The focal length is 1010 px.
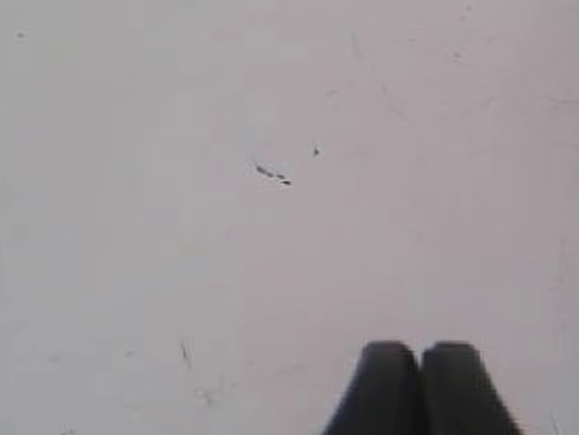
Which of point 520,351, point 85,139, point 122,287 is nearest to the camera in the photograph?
point 520,351

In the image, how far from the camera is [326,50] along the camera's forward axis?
0.365 metres

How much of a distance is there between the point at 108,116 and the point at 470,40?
131 mm

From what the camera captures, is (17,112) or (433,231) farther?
(17,112)

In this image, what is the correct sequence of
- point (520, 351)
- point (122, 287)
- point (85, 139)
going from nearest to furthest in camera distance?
point (520, 351) → point (122, 287) → point (85, 139)

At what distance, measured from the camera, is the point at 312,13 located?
382 mm

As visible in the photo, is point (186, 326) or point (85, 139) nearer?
point (186, 326)

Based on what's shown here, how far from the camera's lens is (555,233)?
29.6cm

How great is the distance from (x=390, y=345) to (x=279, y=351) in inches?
1.19

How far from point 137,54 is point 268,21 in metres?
0.050

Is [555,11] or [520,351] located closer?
[520,351]

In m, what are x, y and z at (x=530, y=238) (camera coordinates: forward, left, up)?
(0.295, -0.071, -0.006)

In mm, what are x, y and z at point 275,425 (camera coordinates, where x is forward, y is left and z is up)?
(263, 3, -52)

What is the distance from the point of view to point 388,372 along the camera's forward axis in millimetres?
108

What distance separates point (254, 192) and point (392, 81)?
69 millimetres

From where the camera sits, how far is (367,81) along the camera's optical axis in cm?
35.2

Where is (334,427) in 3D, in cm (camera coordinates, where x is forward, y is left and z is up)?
(9.6, -0.4, -2.0)

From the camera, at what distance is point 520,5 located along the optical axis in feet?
1.235

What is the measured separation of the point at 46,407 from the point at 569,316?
0.140m

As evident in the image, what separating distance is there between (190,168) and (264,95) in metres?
0.041

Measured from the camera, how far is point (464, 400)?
0.330 feet

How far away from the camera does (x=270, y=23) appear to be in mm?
380

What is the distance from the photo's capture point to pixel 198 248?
0.306m
